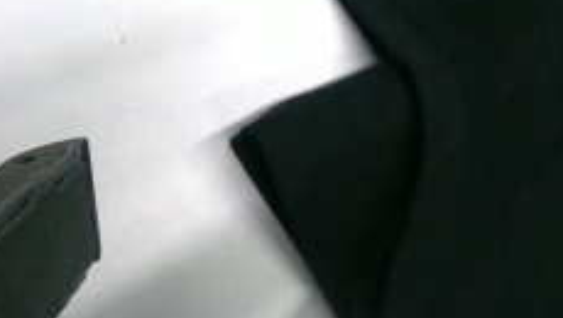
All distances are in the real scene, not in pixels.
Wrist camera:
dist pixel (233, 275) to pixel (182, 172)?
around 3.3 cm
Estimate the camera's range to pixel (233, 275).
around 15.0 cm
which one closer to camera, pixel (549, 245) or pixel (182, 172)?
pixel (182, 172)
Are the camera and pixel (148, 182) separated by more than 30 cm?
nope
What's the length of the vector from pixel (152, 260) to pixel (493, 238)?
around 11.5 cm
